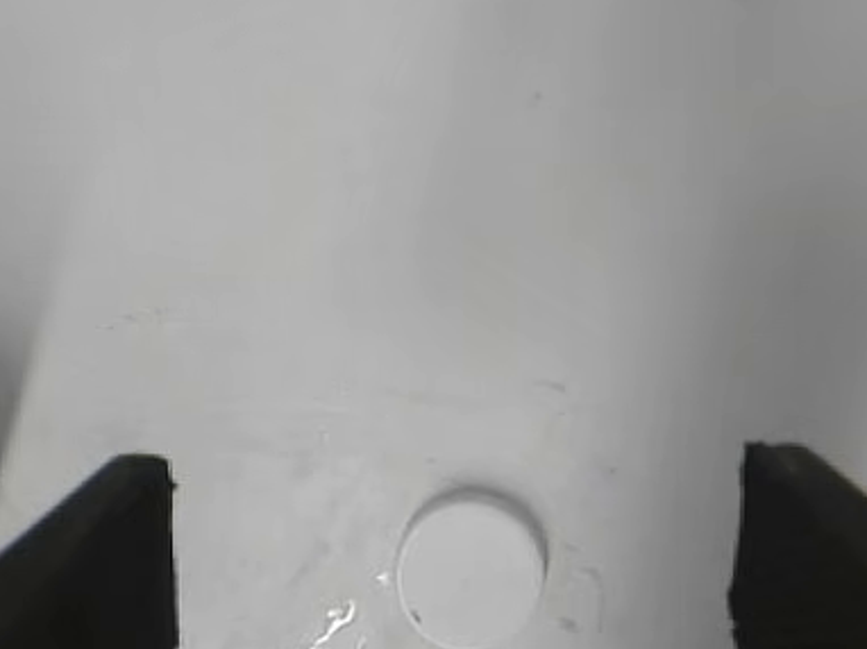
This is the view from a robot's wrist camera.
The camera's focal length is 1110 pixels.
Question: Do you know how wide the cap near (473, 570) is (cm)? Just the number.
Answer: 3.9

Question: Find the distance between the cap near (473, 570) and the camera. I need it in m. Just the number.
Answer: 0.293

